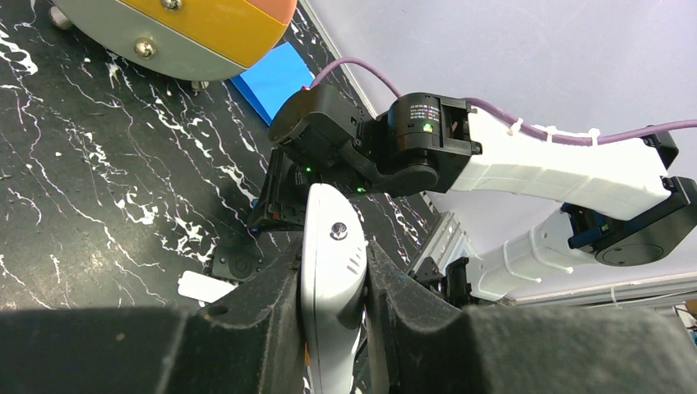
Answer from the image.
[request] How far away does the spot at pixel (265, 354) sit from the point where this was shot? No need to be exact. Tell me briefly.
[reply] Roughly 7 cm.
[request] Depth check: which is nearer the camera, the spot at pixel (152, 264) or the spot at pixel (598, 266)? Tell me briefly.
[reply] The spot at pixel (152, 264).
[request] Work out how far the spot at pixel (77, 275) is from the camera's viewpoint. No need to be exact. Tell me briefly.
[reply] The spot at pixel (77, 275) sits about 33 cm away.
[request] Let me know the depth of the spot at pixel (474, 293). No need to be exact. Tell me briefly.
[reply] 54 cm or so.
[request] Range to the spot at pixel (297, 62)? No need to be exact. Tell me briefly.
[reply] That's 64 cm.
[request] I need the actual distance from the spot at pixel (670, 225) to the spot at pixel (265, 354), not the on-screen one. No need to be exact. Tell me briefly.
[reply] It comes to 40 cm.
